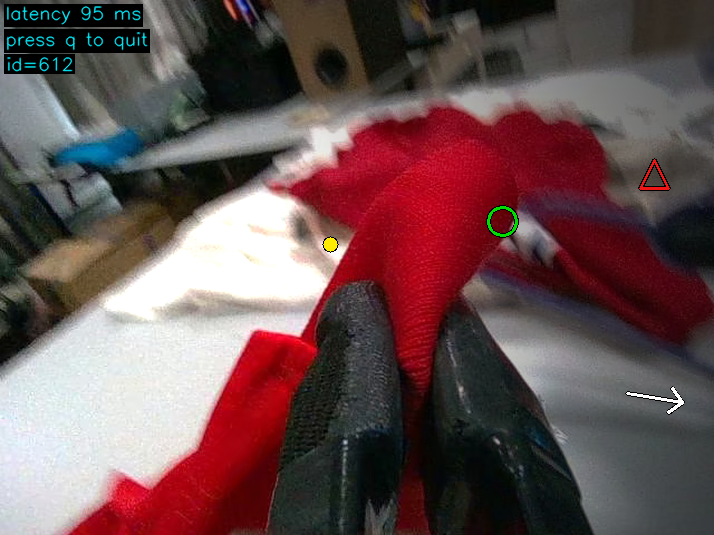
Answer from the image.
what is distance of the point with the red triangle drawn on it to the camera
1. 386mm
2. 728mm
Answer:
1
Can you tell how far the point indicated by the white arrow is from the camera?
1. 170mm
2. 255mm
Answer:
2
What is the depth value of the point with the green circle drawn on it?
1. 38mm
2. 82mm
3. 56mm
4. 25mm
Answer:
2
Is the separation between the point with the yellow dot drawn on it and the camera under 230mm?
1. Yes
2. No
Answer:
2
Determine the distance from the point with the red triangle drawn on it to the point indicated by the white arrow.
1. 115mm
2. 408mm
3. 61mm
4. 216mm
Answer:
4
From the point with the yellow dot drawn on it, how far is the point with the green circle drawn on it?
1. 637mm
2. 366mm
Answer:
2
